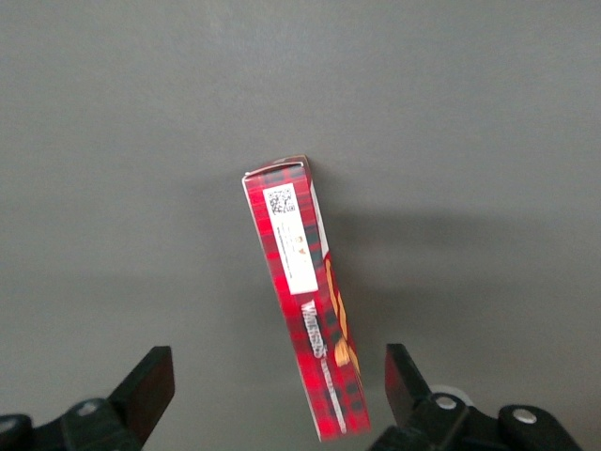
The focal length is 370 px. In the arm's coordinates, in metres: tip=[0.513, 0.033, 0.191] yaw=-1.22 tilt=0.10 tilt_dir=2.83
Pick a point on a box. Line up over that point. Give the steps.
Box: pixel (305, 283)
Where the gripper would land: (290, 283)
Gap right in the image: about 0.009 m
Gap up in the image: about 0.000 m
Image right, in the arm's axes = (cos(yaw), sin(yaw)) = (cos(-1.22), sin(-1.22)) = (0.344, -0.939)
Image up, in the arm's axes = (-sin(yaw), cos(yaw)) = (0.939, 0.344)
Move = gap right * image right + gap up * image up = 0.009 * (0.344, -0.939) + 0.000 * (0.939, 0.344) = (0.003, -0.008) m
Target = tip + move = (0.513, 0.033) + (0.003, -0.008) = (0.516, 0.025) m
Length of the move = sqrt(0.003^2 + (-0.008)^2) = 0.009 m
Lined up before moving (within 0.02 m)? 0.009 < 0.02, so yes
